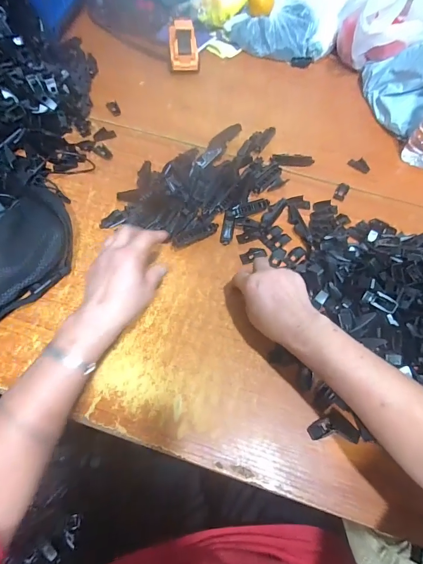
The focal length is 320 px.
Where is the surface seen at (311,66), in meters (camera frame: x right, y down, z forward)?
(0.239, -0.517, 0.770)

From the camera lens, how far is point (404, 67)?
0.627 m

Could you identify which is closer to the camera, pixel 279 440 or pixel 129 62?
pixel 279 440

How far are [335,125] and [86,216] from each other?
52.4 cm

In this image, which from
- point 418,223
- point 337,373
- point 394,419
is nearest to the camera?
point 394,419

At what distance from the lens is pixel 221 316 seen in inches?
17.95

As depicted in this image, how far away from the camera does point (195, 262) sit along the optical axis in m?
0.493

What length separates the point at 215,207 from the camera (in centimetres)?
52.2

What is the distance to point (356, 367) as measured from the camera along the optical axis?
32.1 cm

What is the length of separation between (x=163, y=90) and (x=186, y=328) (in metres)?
0.544

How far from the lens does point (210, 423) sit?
1.271ft

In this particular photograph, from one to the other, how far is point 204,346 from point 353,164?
458 mm

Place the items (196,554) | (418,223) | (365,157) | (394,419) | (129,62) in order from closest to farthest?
(394,419) < (196,554) < (418,223) < (365,157) < (129,62)

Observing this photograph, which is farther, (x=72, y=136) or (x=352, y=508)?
(x=72, y=136)

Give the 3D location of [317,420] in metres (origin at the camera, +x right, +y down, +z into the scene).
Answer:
(0.130, 0.172, 0.396)

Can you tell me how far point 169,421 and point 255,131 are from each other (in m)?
0.540

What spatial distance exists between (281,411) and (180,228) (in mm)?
296

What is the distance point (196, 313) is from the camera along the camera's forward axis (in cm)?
45.5

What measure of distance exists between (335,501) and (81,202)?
21.69 inches

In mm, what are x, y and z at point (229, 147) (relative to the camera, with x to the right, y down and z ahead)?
(34, -258, 615)

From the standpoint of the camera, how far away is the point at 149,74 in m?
0.712

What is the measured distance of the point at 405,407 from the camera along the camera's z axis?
0.959ft

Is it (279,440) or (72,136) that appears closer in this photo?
(279,440)
